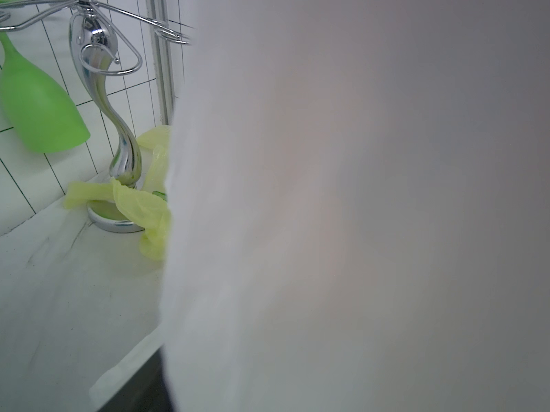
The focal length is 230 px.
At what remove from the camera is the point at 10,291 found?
30.9 centimetres

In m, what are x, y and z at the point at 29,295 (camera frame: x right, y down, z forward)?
(-0.330, 0.112, 0.311)

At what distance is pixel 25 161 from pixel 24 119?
101 millimetres

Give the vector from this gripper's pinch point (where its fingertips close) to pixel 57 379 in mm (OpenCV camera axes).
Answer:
(-246, 131, 165)

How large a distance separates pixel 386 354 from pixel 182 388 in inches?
3.08

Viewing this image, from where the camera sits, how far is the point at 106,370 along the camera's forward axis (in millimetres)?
274

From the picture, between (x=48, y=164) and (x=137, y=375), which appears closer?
(x=137, y=375)

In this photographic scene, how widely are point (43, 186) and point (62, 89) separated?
18.3cm

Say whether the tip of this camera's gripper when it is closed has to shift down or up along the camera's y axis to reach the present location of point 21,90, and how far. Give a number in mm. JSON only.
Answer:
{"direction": "up", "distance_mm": 191}

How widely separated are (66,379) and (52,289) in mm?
121

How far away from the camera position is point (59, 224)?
1.286ft

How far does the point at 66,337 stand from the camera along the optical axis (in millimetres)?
288

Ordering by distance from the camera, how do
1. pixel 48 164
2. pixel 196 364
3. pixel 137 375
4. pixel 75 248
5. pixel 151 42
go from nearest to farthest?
pixel 137 375, pixel 196 364, pixel 75 248, pixel 48 164, pixel 151 42

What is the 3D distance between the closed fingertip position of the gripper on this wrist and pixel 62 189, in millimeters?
545

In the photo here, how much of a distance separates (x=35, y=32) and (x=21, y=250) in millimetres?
300

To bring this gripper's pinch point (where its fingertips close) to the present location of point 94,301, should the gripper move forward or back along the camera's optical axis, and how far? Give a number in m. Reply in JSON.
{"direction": "forward", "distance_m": 0.227}

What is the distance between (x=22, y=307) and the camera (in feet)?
0.984

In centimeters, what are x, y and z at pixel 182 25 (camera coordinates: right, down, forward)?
(-21.1, -38.3, 52.6)

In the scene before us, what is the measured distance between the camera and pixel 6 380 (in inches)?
9.91

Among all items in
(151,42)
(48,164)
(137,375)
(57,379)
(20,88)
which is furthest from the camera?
(151,42)

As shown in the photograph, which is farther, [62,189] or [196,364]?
[62,189]

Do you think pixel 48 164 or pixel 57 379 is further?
pixel 48 164

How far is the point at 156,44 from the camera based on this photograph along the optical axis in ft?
1.796

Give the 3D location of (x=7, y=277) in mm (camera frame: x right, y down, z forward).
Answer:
(-370, 92, 321)

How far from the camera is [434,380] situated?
12.7 centimetres

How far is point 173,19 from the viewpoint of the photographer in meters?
0.522
